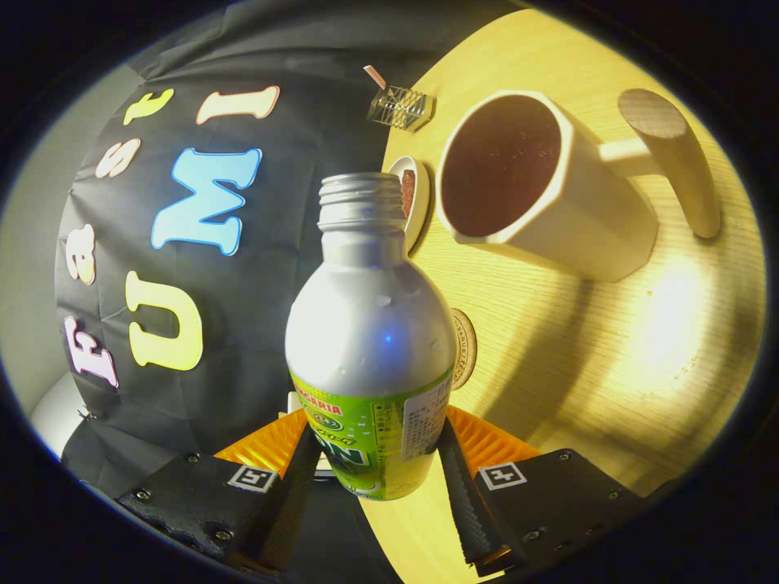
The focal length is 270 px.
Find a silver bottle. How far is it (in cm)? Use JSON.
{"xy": [372, 341], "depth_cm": 7.5}
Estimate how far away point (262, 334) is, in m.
0.634
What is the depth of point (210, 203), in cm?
53.5
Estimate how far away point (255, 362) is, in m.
0.640
